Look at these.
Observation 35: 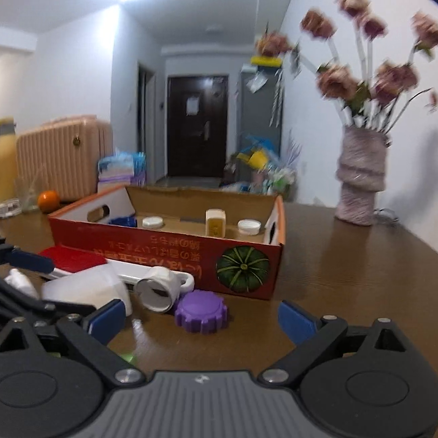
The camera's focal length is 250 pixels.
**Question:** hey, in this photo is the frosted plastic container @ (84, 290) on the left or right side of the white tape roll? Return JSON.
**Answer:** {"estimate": "left"}

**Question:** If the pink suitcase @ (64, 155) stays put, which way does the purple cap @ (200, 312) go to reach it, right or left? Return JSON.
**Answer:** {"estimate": "left"}

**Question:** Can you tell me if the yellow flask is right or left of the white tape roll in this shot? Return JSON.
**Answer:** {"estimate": "left"}

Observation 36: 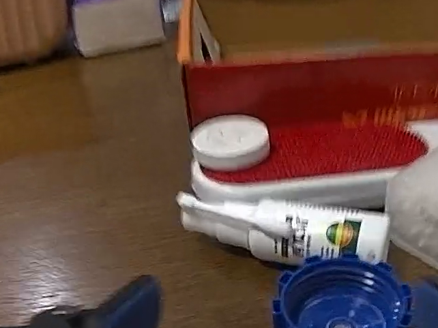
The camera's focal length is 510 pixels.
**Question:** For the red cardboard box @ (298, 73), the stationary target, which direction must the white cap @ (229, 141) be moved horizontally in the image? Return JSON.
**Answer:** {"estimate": "right"}

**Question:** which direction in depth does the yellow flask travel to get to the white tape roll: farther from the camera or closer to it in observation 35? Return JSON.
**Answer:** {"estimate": "closer"}

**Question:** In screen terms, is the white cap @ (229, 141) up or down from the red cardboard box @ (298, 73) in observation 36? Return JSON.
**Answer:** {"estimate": "down"}

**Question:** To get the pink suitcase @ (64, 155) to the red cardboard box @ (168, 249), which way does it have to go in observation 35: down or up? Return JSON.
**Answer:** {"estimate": "down"}

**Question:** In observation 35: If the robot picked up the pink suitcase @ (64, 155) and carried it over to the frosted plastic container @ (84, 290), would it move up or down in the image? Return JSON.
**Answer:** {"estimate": "down"}

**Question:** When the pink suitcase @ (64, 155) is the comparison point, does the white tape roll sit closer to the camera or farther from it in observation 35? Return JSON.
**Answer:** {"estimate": "closer"}

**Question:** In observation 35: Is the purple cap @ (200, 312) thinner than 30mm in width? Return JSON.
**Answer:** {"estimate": false}

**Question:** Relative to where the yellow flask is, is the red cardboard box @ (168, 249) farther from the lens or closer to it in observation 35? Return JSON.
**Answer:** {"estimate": "closer"}

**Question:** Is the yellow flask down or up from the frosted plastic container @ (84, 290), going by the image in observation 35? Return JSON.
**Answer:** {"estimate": "up"}

